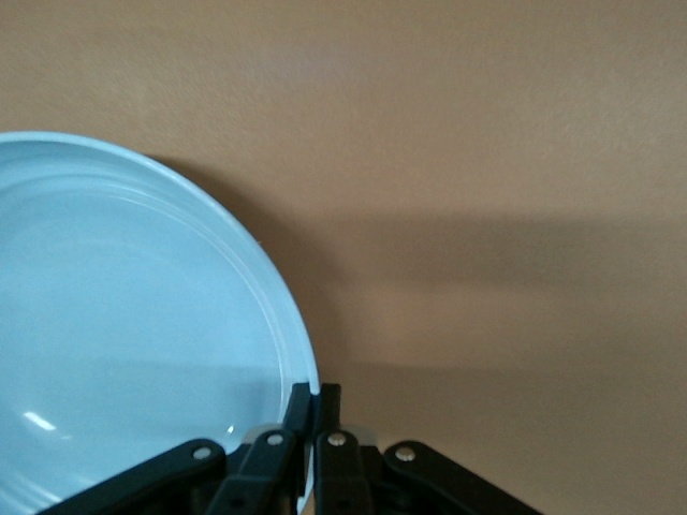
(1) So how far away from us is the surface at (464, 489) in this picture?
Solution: Its depth is about 0.096m.
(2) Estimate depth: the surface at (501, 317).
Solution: The camera is 0.178m from the surface at (501, 317).
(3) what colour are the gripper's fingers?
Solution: the gripper's fingers are black.
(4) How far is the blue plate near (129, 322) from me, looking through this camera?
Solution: The blue plate near (129, 322) sits about 0.170m away.
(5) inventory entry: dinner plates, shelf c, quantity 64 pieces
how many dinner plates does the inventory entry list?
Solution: the entry lists 64 pieces.
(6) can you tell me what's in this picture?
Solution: a black gripper is at the rim of a light blue plate, with a plain tan surface behind it.
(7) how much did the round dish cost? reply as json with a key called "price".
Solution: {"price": "can't tell from the photo"}
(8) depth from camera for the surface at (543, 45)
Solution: Close to 0.156m.
